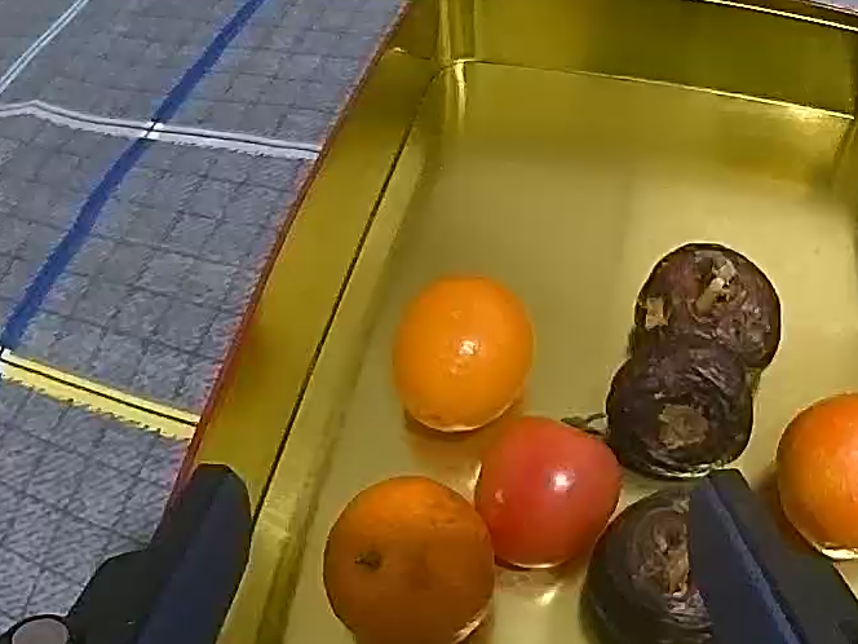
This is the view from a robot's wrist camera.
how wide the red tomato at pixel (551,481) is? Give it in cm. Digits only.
3.0
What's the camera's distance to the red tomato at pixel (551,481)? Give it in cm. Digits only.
16.5
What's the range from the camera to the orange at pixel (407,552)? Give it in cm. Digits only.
15.0
